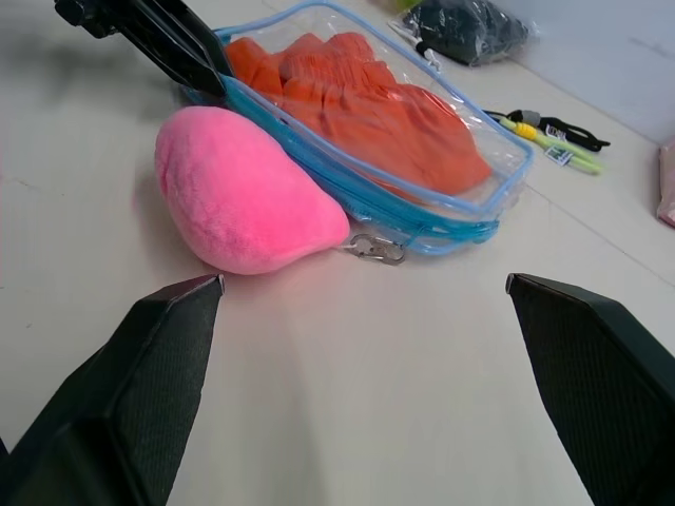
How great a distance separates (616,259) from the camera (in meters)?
0.358

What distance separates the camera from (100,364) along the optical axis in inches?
2.38

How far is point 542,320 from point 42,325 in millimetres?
181

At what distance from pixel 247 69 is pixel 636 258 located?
0.370 meters

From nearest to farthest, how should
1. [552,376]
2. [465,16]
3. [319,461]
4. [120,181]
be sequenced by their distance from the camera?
[552,376] → [319,461] → [120,181] → [465,16]

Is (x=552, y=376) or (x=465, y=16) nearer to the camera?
(x=552, y=376)

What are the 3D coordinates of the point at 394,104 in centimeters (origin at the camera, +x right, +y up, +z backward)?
(5.2, 12.2, -34.3)

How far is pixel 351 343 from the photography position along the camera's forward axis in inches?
8.27

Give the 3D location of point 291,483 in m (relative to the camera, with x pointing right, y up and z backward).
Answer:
(-0.015, -0.087, -0.156)

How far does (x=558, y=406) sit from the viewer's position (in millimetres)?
80

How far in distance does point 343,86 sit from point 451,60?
0.365 meters

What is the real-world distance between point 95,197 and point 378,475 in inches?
7.70

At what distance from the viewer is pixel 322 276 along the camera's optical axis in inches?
9.20

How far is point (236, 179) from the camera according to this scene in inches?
6.80

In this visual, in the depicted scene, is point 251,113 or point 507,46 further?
point 507,46

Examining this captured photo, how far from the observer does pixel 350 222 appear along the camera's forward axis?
0.264 m

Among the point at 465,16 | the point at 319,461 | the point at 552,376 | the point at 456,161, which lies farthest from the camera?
the point at 465,16

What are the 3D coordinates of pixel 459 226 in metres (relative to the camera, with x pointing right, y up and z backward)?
(0.078, 0.017, -0.257)

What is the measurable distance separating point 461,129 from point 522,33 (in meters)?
0.479

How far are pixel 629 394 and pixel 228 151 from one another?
162 millimetres

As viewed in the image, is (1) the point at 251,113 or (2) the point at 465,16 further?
(2) the point at 465,16

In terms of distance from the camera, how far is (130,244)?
0.208 meters

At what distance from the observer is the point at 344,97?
324 mm
